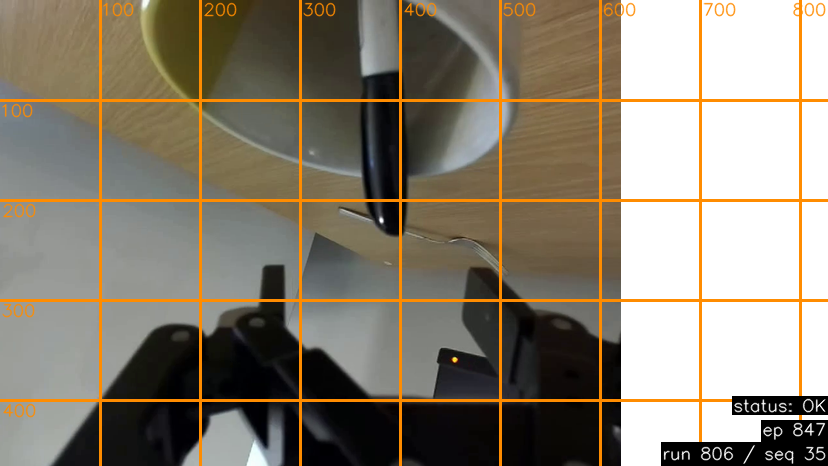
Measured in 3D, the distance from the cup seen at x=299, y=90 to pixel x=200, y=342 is 4.3 in.
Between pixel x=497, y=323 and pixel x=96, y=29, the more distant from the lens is pixel x=96, y=29.
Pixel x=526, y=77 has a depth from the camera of 10.3 in.
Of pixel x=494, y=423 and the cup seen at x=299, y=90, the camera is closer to pixel x=494, y=423.
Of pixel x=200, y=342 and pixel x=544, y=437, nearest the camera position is pixel x=544, y=437.
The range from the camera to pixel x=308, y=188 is 21.2 in.
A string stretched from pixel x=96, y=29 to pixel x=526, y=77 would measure 11.0 in.
